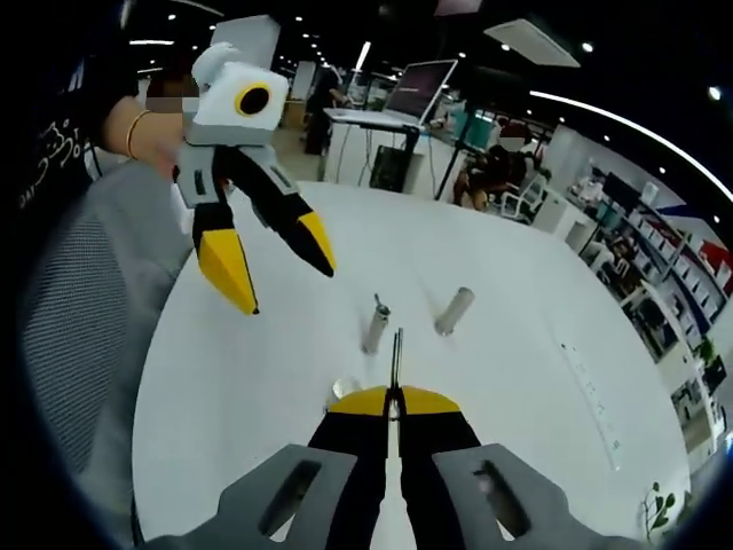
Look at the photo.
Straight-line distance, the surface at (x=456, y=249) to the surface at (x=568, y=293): 13.3 inches.
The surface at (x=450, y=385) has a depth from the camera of 9.2 inches.
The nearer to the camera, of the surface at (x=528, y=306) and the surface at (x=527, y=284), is the surface at (x=528, y=306).
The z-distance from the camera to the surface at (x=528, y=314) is 14.4 inches.
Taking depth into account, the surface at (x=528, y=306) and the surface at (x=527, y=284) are 3.1 inches apart.
